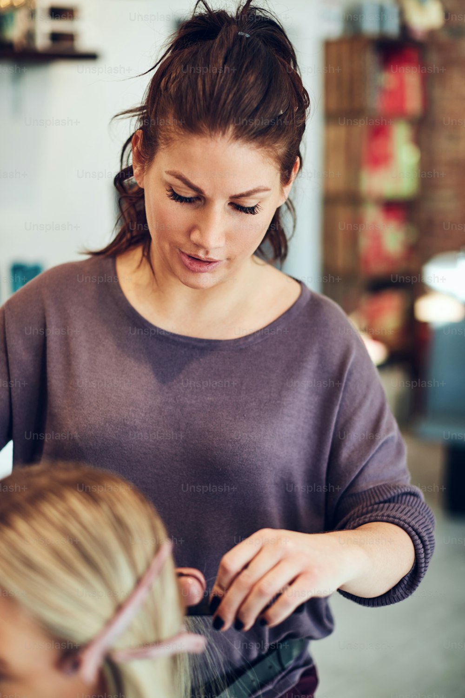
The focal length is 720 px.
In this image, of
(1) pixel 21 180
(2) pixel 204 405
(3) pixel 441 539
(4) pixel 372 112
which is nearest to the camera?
(2) pixel 204 405

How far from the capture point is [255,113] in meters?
1.05

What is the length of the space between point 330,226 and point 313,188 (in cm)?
33

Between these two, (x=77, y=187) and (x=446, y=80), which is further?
(x=446, y=80)

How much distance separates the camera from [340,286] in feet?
15.2

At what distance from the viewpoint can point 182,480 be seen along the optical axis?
1.21 metres

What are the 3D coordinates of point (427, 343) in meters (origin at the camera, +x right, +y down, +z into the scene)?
(1.23, -0.04, 4.56)

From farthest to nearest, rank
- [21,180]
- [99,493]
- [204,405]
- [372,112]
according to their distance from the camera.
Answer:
[372,112] → [21,180] → [204,405] → [99,493]

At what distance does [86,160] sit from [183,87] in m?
1.79

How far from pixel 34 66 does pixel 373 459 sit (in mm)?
2066

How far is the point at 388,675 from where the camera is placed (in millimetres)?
2586

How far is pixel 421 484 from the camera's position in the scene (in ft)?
13.1

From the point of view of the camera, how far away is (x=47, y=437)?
4.05ft

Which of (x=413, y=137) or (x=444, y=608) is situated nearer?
(x=444, y=608)

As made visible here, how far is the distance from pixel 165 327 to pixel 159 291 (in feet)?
0.24

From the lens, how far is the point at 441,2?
4.74 meters

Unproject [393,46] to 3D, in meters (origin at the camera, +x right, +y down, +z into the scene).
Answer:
(1.01, -1.91, 4.56)

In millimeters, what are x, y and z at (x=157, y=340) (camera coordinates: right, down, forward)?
(-130, -14, 1257)

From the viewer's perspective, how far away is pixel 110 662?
0.74 meters

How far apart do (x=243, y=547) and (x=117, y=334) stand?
1.70ft

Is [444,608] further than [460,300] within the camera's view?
No

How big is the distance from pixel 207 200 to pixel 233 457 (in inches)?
16.7

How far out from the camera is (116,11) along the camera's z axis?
2.77 m
